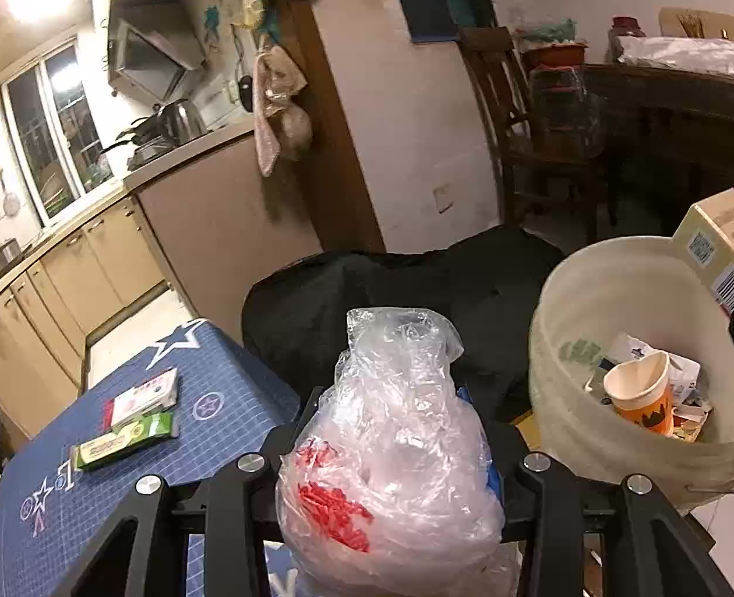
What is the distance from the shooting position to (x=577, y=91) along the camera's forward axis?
3.802 ft

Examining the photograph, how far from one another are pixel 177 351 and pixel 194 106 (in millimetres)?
1129

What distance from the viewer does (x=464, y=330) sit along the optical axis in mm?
808

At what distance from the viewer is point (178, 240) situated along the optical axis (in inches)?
37.83

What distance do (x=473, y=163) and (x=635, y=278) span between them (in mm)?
1117

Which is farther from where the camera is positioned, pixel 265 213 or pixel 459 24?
pixel 459 24

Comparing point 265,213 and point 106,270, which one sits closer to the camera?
point 265,213

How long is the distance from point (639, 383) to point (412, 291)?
0.673m

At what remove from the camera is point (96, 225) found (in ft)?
6.000

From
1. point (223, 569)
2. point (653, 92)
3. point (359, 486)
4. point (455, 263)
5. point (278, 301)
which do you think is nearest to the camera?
point (223, 569)

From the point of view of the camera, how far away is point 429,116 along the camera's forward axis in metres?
1.068

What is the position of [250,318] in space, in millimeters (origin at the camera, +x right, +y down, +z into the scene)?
(-315, 54, 929)

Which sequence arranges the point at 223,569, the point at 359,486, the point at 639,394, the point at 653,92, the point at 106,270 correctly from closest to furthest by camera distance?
the point at 223,569 < the point at 359,486 < the point at 639,394 < the point at 653,92 < the point at 106,270

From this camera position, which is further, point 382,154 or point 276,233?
point 276,233

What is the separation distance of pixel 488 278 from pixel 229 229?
795 millimetres

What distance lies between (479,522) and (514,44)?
1.828 metres

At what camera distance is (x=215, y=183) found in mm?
975

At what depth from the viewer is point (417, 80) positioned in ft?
3.266

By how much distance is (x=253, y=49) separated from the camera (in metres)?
0.937

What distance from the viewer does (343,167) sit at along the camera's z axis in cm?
94.0

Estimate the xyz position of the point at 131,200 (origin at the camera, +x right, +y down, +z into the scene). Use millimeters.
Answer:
(-693, -281, 852)

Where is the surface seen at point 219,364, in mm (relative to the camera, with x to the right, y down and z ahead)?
(-182, 80, 408)

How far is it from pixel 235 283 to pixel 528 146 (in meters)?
1.235
